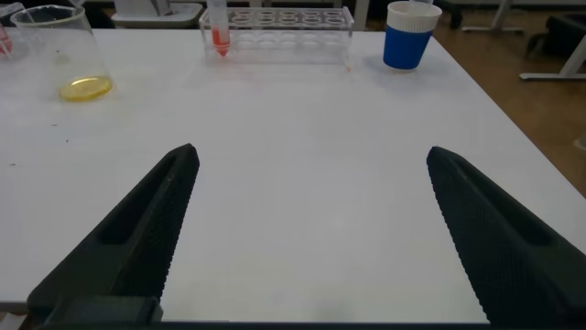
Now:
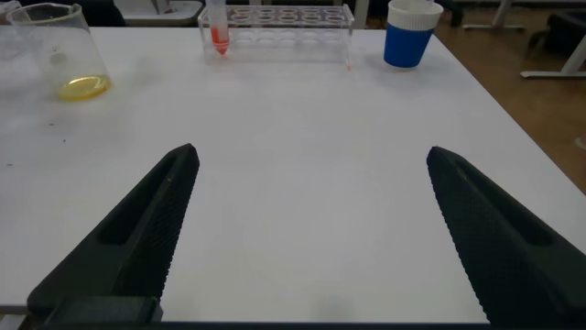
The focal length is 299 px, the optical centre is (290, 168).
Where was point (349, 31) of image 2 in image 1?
[349, 33]
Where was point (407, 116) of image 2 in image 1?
[407, 117]
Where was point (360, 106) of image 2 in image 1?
[359, 107]
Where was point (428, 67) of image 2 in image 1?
[428, 68]
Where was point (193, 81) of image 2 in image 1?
[194, 82]
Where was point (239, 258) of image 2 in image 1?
[240, 257]
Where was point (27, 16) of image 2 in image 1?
[30, 17]
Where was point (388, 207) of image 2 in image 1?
[387, 207]
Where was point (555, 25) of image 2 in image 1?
[553, 27]
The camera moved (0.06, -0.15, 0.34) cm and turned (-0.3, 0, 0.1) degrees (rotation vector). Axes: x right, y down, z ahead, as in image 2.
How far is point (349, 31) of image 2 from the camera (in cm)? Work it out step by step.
Same point in image 1: (349, 33)
Lens distortion: small
Without the rotation = (349, 33) rotated by (0.3, 0, -0.1) degrees = (349, 31)
Disparity in x = 349 - 349 = 0 px, too small to triangulate
Estimated depth ~ 45.7 cm
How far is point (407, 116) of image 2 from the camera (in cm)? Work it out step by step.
Same point in image 1: (407, 117)
Lens distortion: small
Without the rotation = (407, 117) rotated by (0.3, 0, -0.1) degrees = (407, 115)
Disparity in y = 115 - 116 = -1 px, too small to triangulate
Estimated depth ~ 39.6 cm
